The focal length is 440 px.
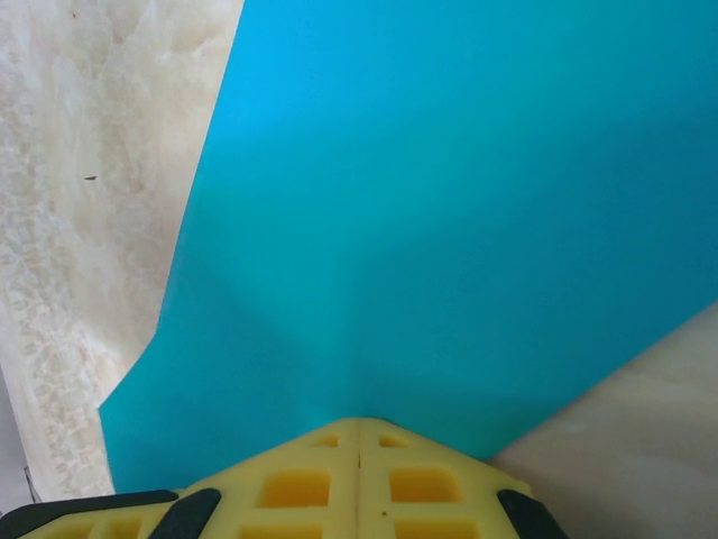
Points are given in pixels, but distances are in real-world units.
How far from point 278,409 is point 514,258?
0.244 ft

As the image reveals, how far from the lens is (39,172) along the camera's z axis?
0.717 feet

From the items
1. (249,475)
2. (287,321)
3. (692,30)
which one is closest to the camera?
(692,30)

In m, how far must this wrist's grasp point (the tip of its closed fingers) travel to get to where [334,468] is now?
0.025

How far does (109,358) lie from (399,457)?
0.184m

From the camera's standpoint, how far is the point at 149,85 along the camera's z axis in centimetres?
12.6

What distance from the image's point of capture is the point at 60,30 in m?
0.161

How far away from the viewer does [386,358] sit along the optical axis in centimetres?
8.4

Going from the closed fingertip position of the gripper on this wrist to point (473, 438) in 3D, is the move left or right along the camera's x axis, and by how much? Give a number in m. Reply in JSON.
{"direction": "right", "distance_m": 0.019}

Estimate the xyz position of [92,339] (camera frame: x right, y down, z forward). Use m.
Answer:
(-0.134, 0.033, 0.219)

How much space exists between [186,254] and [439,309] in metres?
0.083

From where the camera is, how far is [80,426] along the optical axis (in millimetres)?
281

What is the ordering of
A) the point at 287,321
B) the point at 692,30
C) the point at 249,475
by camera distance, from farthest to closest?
the point at 287,321 > the point at 249,475 > the point at 692,30

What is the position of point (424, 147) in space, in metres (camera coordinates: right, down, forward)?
(0.010, -0.020, 0.069)

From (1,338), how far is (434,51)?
52.6 centimetres

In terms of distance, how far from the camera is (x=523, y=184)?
0.060 meters

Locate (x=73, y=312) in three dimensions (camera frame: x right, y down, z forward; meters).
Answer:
(-0.152, 0.020, 0.232)

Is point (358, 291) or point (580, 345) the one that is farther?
point (358, 291)

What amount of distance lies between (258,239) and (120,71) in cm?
8.2

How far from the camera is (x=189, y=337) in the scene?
0.137 metres

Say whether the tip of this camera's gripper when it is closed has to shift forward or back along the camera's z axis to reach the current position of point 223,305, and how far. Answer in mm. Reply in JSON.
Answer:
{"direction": "forward", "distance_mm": 26}

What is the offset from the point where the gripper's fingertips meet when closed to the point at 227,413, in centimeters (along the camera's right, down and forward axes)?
(-4.0, 0.6, 3.7)

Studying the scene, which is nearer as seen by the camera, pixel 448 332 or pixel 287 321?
pixel 448 332

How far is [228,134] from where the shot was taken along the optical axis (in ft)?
0.331

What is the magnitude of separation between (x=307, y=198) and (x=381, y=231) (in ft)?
0.063

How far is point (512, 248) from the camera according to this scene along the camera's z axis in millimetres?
63

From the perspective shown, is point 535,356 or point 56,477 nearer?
point 535,356
